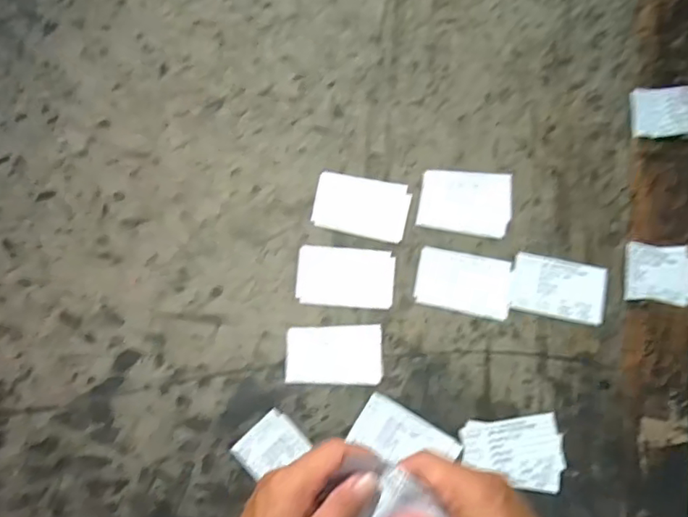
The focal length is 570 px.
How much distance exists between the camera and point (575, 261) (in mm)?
566

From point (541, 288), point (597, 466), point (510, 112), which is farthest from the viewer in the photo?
point (510, 112)

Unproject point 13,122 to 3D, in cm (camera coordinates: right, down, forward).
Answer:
(-34.5, -14.1, 63.1)

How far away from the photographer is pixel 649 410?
1.714 feet

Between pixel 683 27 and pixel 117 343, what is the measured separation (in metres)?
0.691

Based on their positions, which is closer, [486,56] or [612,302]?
[612,302]

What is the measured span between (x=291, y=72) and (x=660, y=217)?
41.8 centimetres

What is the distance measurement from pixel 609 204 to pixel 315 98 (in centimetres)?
32.8

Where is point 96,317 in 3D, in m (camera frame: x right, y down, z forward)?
(-0.241, 0.059, 0.571)

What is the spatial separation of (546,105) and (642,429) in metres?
0.345

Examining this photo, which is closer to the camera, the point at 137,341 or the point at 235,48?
the point at 137,341

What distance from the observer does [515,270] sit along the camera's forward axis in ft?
1.861

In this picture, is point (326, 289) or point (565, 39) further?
point (565, 39)

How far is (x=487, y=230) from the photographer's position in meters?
0.581

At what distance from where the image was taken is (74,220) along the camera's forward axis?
0.601 metres

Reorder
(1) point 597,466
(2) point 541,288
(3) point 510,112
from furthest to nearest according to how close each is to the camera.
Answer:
1. (3) point 510,112
2. (2) point 541,288
3. (1) point 597,466

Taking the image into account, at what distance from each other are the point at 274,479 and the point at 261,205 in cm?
31.1

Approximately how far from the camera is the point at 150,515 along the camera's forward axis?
0.511 meters

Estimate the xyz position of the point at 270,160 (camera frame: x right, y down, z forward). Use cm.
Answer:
(-7.6, -10.1, 61.3)

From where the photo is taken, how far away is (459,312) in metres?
0.557

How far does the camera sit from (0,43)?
0.655m

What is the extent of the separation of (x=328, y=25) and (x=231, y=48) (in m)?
0.110

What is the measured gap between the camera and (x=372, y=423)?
0.529 m
